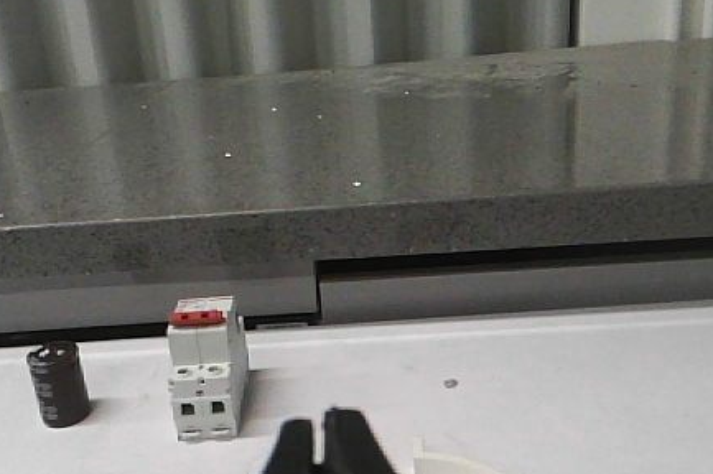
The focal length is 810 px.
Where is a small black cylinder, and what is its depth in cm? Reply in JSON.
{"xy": [55, 369], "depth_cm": 49.4}
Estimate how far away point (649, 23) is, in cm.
111.9
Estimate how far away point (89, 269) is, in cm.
57.6
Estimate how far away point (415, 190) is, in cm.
57.6
